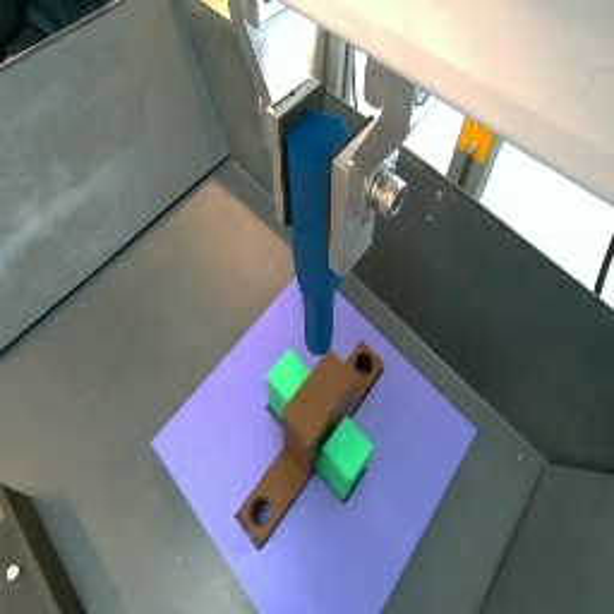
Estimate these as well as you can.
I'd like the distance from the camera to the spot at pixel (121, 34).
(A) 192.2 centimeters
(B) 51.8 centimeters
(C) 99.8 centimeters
(B)

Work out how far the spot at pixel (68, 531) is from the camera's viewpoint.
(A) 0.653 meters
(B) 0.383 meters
(B)

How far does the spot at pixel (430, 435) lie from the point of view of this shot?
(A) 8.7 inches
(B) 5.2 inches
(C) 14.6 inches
(C)

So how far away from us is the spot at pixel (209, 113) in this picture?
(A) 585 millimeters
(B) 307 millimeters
(A)

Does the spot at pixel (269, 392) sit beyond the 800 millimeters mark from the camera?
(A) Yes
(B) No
(B)

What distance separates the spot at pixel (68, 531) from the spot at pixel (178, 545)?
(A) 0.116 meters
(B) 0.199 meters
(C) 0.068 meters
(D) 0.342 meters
(A)

